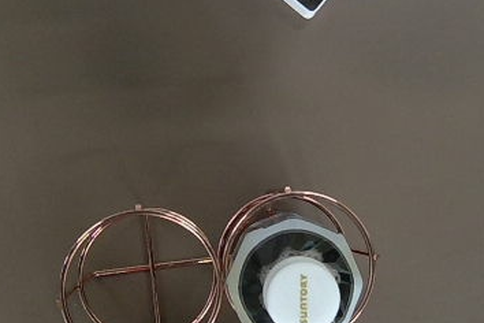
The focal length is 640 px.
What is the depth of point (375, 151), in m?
0.481
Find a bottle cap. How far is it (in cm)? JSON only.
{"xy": [301, 289], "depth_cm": 25.1}
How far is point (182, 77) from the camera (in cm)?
46.3
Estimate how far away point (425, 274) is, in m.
0.483
